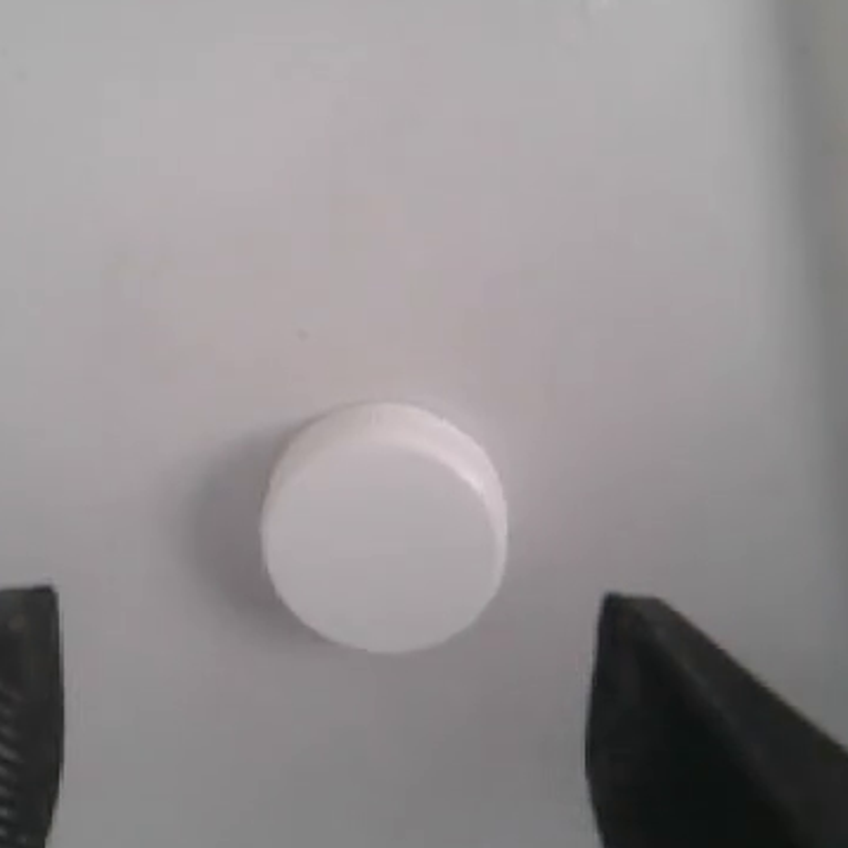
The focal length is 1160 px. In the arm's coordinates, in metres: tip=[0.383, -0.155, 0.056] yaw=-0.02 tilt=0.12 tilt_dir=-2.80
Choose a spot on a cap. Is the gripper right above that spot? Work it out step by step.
Cap: pixel (387, 527)
Where the gripper would land: (384, 412)
Error right in the picture ≈ 0.001 m
Error up in the picture ≈ -0.018 m
Picture right, in the arm's axes = (cos(yaw), sin(yaw)) = (cos(-0.02), sin(-0.02)) = (1.000, -0.020)
Picture up, in the arm's axes = (-sin(yaw), cos(yaw)) = (0.020, 1.000)
Move = error right * picture right + error up * picture up = 0.001 * (1.000, -0.020) + (-0.018) * (0.020, 1.000) = (0.001, -0.018) m
New position = tip + move = (0.383, -0.155) + (0.001, -0.018) = (0.384, -0.173) m
Length of the move = sqrt(0.001^2 + (-0.018)^2) = 0.018 m
Lined up (within 0.02 m)? 0.018 < 0.02, so yes
